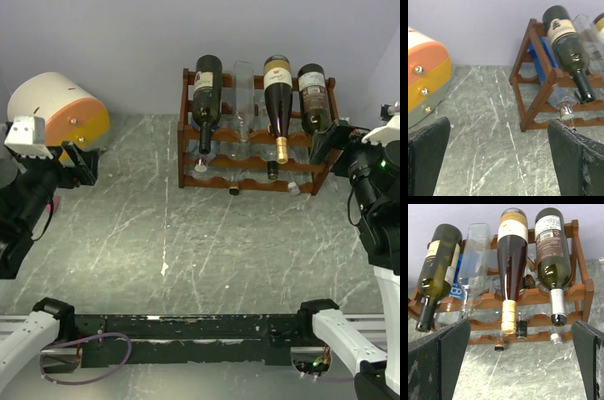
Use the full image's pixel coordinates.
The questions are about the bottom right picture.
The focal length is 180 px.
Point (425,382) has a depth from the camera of 3.6 inches.
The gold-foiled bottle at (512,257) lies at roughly 15.2 inches from the camera.
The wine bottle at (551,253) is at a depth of 14.0 inches.
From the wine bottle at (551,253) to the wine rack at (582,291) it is 4.0 inches.
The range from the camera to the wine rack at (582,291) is 13.2 inches.
